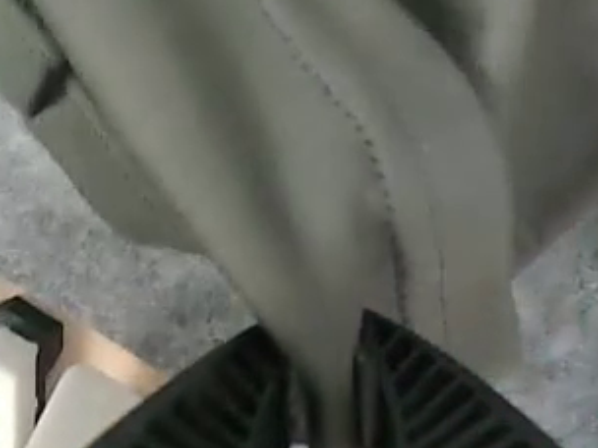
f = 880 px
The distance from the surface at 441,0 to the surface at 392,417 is 9.5cm.
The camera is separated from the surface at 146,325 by 22.4cm.
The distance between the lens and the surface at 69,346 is 22.7cm.
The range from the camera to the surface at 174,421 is 10.5cm.
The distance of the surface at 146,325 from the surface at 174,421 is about 12.1cm.
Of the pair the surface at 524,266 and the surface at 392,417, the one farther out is the surface at 524,266.
